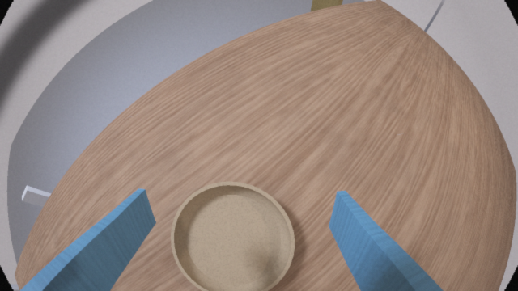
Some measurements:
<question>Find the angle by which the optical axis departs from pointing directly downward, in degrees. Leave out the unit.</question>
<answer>22</answer>
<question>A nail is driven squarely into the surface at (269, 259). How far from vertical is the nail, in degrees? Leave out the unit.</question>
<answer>0</answer>
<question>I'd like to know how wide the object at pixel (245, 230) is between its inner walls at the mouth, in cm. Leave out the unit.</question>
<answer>11</answer>
